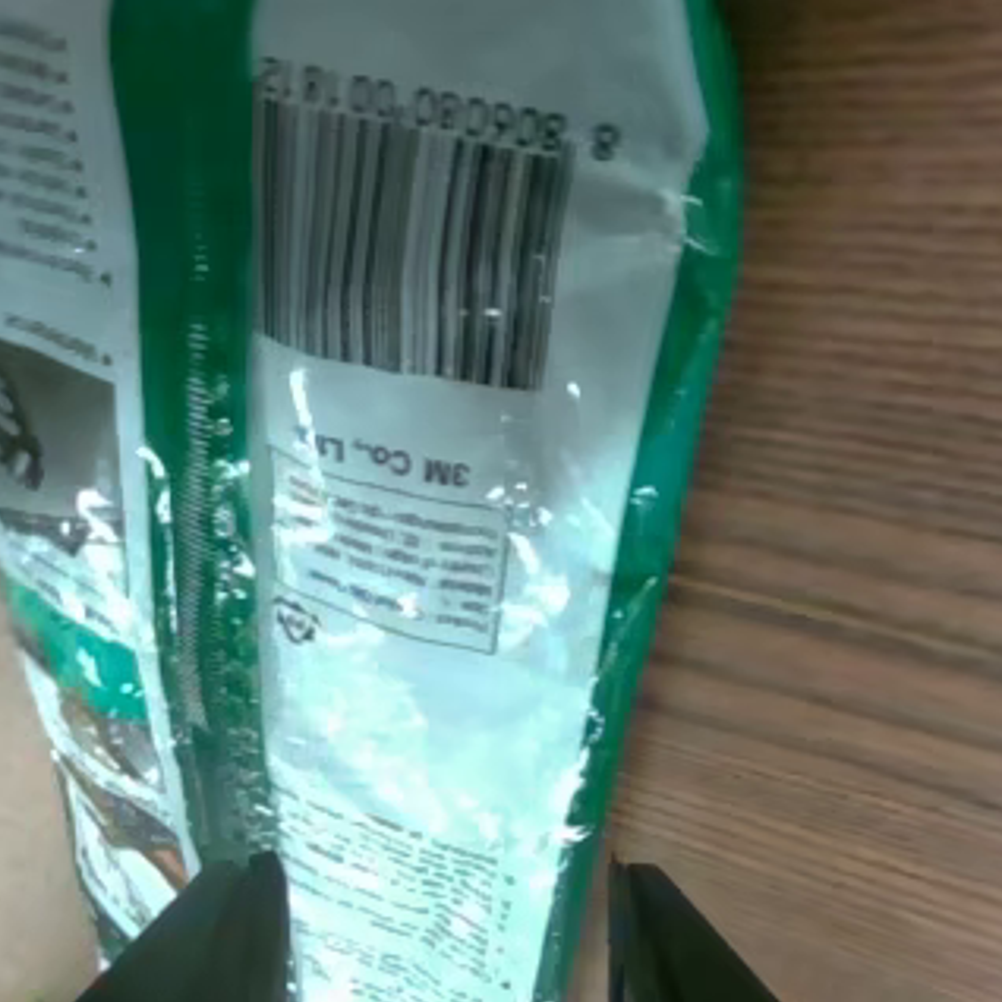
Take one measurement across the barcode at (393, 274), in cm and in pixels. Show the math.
Actual span: about 2.6 cm
Opposite edges: (380, 366), (416, 129)
Span in the image = sqrt((416 - 380)^2 + (366 - 129)^2) = 240 px
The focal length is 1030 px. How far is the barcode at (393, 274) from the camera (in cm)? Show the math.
Depth = focal length * actual span / span in the image = 1030 * 2.6 / 240 = 11.2 cm
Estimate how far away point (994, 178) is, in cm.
9.3
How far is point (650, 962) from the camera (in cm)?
7.3
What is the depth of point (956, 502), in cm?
10.9
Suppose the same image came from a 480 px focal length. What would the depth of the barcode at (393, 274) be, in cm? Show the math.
Depth = focal length * actual span / span in the image = 480 * 2.6 / 240 = 5.2 cm
